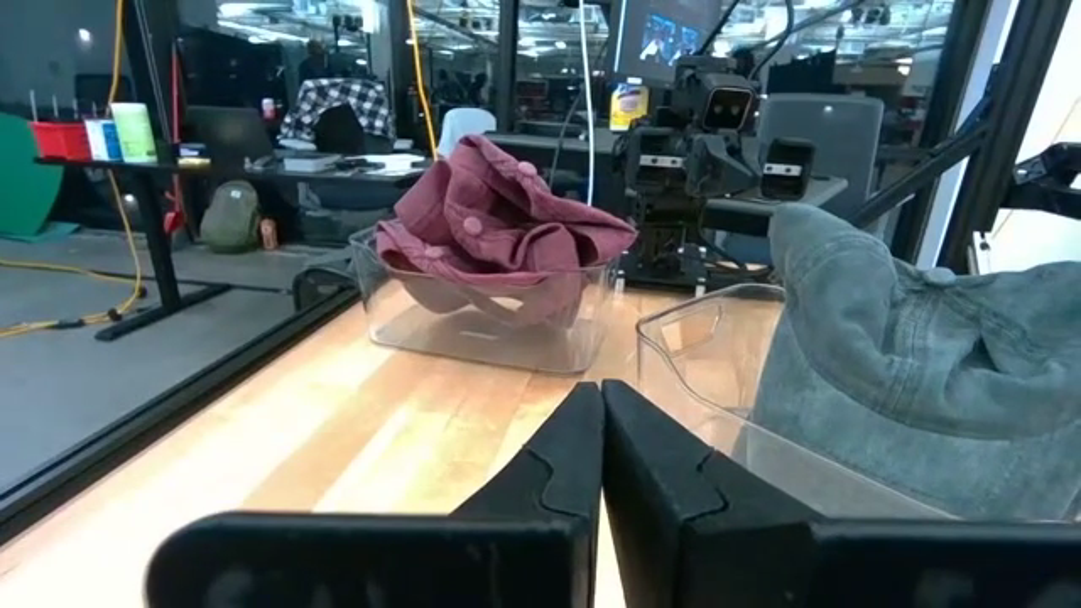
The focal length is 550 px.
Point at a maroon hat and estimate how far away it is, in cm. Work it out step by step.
Location: (485, 233)
Edges: (408, 192), (579, 298)
Apparent span = sqrt((579 - 408)^2 + (298 - 192)^2) = 201 px
Real span ≈ 19.3 cm
Distance = focal length * real span / apparent span = 550 * 19.3 / 201 = 52.8 cm
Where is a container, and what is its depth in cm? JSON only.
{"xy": [441, 318], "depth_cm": 54.1}
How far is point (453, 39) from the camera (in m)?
3.43
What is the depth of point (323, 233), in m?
3.92
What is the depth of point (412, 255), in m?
0.51
